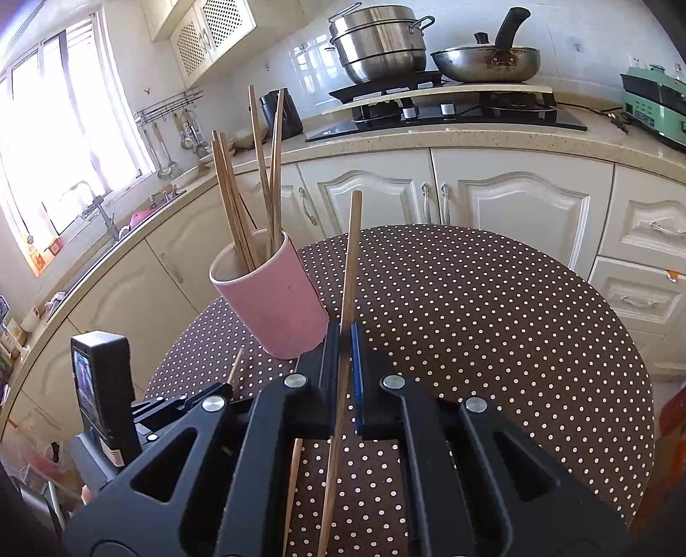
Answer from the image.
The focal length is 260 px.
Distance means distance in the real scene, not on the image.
how far is it the spot at (132, 184) to the spot at (188, 102)

58.7 cm

In this image, is the spot at (154, 164) over 70 cm away from the camera? Write 1 for yes and 0 for no.

1

In terms of distance to the camera, which is greater: the spot at (142, 302) or the spot at (479, 189)?

the spot at (142, 302)

Looking at this photo, what's the depth of the spot at (223, 127)?

139.6 cm

Which would the camera see as farther away: the spot at (188, 102) or the spot at (480, 168)?

the spot at (188, 102)

How far apart are the spot at (479, 189) and the spot at (154, 164) in real space, point to point?

154.2 cm

The spot at (132, 184) is how far from the camera?

108.2 cm

